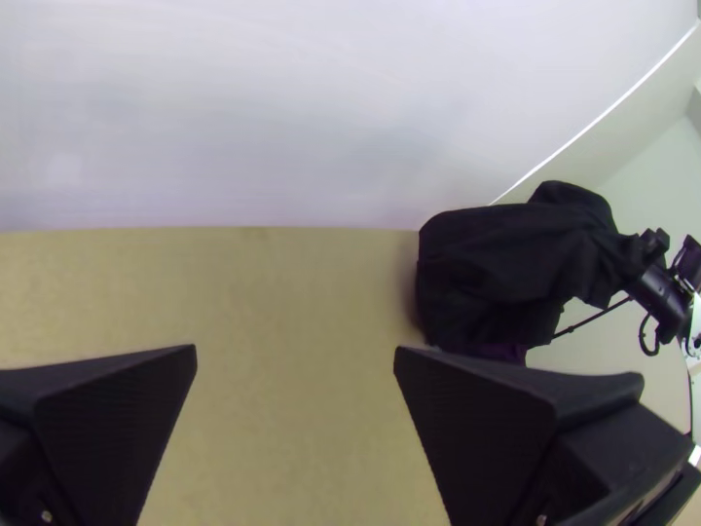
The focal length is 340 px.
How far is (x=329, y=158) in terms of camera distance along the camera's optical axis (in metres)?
0.571

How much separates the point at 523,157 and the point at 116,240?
3.253 feet

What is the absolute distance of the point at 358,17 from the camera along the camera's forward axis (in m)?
0.334

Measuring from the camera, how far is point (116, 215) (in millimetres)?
452

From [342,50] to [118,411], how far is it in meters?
0.448

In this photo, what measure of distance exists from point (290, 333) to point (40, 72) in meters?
0.441

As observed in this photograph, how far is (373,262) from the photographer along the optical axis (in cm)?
57.0

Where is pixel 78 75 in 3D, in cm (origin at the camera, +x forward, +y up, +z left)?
(23.1, 21.2, 28.3)

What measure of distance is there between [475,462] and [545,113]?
88.8 cm

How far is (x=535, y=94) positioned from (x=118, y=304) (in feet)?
2.789

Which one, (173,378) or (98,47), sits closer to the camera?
(173,378)

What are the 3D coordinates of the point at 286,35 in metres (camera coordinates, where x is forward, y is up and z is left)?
(0.324, 0.268, 0.063)

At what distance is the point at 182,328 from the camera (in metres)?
0.324

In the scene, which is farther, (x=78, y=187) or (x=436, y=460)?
(x=78, y=187)

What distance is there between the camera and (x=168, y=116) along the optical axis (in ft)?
1.149

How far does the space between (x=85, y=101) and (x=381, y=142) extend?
48.1cm

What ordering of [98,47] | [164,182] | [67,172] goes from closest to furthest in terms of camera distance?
[98,47], [67,172], [164,182]

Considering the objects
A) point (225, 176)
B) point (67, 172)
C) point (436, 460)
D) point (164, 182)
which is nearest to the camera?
point (436, 460)

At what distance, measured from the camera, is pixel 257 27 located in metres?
0.299

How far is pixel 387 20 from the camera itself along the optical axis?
35.3cm

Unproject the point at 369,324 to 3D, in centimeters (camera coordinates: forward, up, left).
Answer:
(49.9, -9.2, -3.0)

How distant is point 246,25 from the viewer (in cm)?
29.1

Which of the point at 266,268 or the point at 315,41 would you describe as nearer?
the point at 315,41
